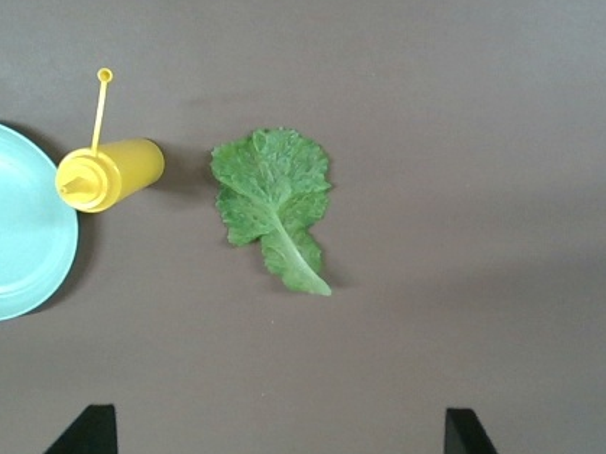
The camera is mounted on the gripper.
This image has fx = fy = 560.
Q: how far are the fingertips from the leaf in centimeters?
I'd put it at 38.9 centimeters.
